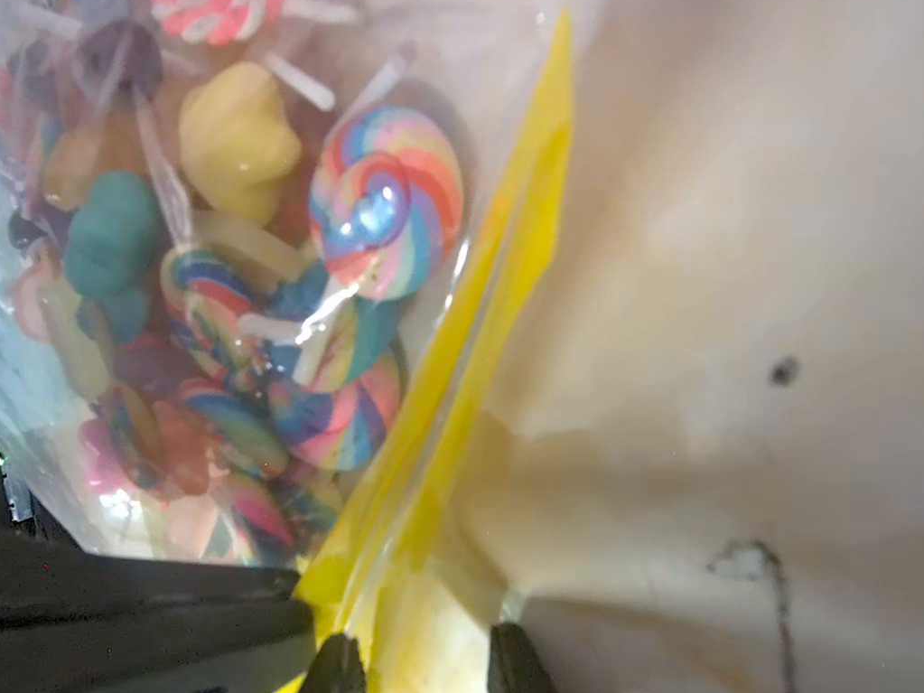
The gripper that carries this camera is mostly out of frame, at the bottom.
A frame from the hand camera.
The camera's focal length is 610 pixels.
Input: Where is the ziploc bag near (231,302) relative to my fingertips, in my own frame?
A) right by 34 mm, up by 44 mm, forward by 32 mm
B) right by 34 mm, down by 44 mm, forward by 32 mm
C) left by 34 mm, up by 44 mm, forward by 32 mm
D) left by 34 mm, down by 44 mm, forward by 32 mm
Output: C)
